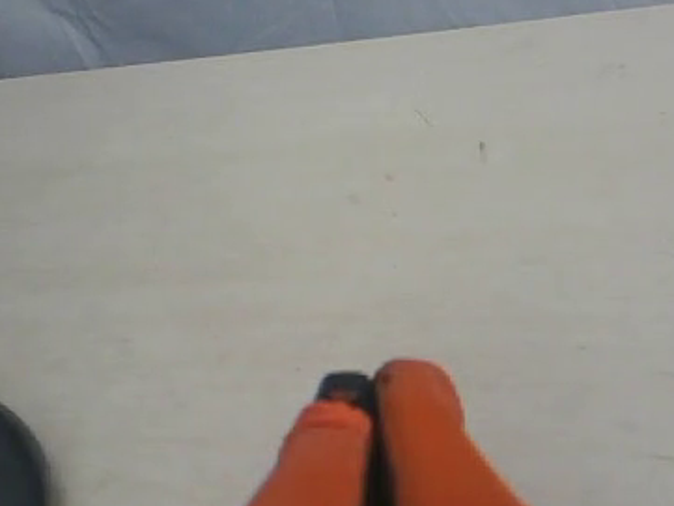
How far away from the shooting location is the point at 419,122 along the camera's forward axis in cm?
56.9

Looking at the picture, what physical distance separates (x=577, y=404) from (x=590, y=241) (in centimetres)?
10.6

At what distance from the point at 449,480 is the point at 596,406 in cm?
28.4

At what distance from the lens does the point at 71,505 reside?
375 mm

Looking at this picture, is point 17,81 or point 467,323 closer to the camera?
point 467,323

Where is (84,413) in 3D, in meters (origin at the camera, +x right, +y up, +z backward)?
(-0.111, -0.070, -0.416)

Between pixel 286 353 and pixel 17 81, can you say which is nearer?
pixel 286 353

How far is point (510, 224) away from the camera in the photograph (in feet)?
1.515

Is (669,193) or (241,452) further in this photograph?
(669,193)

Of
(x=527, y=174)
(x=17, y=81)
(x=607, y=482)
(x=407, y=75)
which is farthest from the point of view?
(x=17, y=81)

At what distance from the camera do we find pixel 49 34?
88.6cm

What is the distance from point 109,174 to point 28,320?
145mm

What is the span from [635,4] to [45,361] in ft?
1.822

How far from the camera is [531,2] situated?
30.30 inches

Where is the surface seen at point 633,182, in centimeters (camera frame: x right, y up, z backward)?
(15.3, 3.7, -47.0)

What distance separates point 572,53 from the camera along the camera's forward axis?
23.75 inches

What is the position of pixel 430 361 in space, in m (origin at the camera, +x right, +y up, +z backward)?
(0.040, -0.046, -0.393)

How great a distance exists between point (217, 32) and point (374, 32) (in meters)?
0.148

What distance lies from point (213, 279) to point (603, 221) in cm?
19.9

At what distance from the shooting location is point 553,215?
1.510 feet

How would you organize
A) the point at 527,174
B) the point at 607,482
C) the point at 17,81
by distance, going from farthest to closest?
the point at 17,81, the point at 527,174, the point at 607,482

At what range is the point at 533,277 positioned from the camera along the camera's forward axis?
0.425 meters

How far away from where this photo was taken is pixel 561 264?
0.428m
